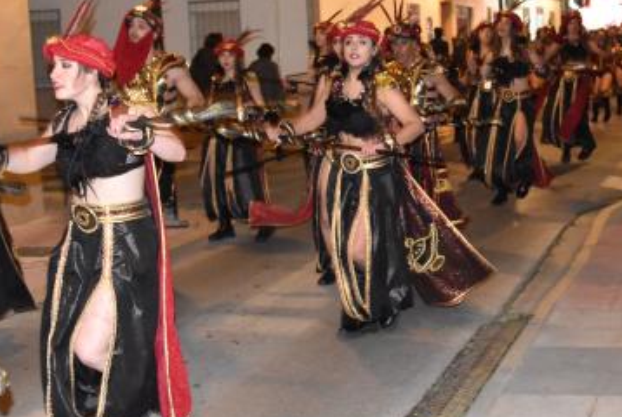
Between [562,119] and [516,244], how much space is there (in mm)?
6439

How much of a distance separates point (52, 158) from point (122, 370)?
38.9 inches

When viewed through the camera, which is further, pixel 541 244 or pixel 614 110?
pixel 614 110

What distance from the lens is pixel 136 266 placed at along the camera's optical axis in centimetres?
496

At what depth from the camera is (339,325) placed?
747 cm

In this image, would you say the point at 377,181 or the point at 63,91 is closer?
the point at 63,91

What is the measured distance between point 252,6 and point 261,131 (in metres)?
18.0

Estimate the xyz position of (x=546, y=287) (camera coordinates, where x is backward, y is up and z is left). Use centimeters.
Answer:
(-844, -59, -175)

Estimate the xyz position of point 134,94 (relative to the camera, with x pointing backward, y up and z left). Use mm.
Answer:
(-5021, 501, 776)

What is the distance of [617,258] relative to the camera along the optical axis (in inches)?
355

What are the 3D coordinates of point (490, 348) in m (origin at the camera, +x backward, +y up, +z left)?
(-6.82, -0.84, -1.08)

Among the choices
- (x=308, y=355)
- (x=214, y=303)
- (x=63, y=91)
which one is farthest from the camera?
(x=214, y=303)

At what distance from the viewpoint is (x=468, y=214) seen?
38.6ft

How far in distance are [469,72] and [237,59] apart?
3819mm

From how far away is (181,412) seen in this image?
5.13 metres

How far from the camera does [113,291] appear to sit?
4.92 meters

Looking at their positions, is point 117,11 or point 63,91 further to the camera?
point 117,11

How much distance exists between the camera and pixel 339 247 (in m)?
6.85

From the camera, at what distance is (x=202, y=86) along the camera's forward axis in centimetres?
1717

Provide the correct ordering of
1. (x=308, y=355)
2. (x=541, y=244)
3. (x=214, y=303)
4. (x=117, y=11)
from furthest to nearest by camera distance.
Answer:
1. (x=117, y=11)
2. (x=541, y=244)
3. (x=214, y=303)
4. (x=308, y=355)

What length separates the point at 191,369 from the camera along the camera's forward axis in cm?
666

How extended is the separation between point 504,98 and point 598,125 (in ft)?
37.3

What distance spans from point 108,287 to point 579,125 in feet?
40.2
